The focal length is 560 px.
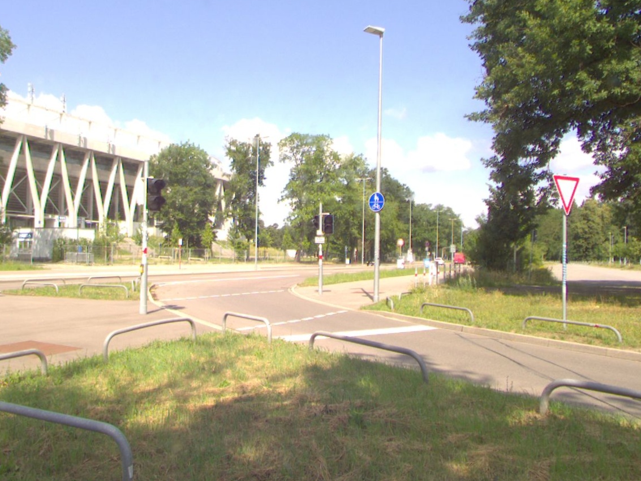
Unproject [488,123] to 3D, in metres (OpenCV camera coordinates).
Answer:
(5.55, -3.75, 19.38)

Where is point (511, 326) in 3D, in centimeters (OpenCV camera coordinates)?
(399, 175, 1226)

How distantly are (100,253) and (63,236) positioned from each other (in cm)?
612

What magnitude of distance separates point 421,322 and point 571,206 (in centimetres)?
398

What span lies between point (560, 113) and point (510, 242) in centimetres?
1801

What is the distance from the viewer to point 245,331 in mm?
10291

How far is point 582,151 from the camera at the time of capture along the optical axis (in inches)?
1123

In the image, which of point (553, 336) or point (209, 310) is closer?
point (553, 336)

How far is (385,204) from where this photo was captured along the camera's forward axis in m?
18.0

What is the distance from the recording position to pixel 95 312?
1262cm

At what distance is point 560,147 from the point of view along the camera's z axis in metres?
18.7

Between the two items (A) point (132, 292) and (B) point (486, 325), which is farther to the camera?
(A) point (132, 292)

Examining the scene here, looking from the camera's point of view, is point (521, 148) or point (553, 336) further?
point (521, 148)

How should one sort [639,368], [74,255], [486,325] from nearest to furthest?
[639,368] → [486,325] → [74,255]

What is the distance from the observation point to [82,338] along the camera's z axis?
882 centimetres

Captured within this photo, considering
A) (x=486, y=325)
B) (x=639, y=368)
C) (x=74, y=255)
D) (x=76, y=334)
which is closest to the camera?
(x=639, y=368)

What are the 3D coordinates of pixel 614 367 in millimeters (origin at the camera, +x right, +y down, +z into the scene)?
(4209, 1773, 8564)

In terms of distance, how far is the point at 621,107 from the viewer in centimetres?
1922

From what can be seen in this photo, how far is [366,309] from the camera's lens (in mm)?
15974

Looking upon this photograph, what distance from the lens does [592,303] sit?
18678mm

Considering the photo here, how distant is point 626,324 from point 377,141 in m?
8.88

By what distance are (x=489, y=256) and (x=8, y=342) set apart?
3158 centimetres

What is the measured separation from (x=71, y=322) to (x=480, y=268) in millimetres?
25871
